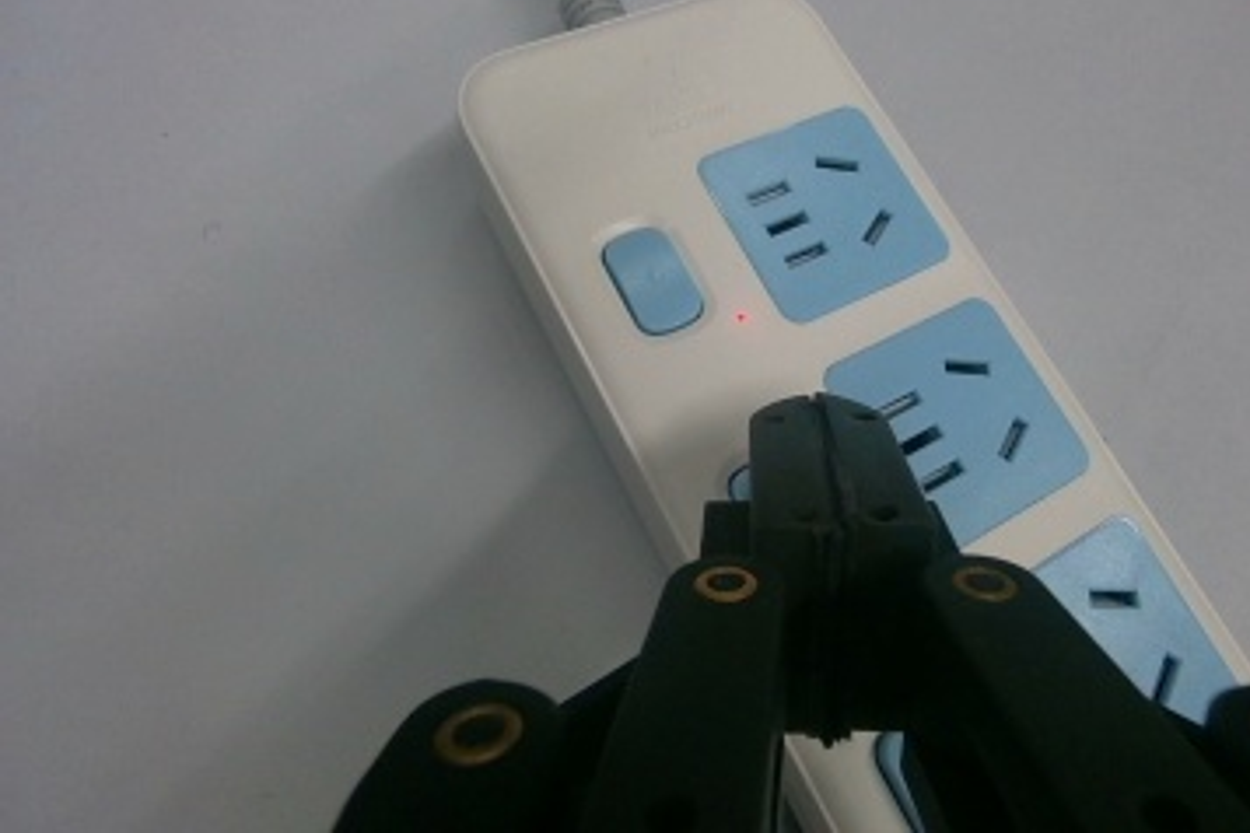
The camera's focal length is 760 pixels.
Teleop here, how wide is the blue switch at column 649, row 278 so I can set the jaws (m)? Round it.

0.01

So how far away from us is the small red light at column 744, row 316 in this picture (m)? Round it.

0.12

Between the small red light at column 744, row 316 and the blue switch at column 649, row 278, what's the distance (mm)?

16

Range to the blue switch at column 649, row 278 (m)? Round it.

0.12

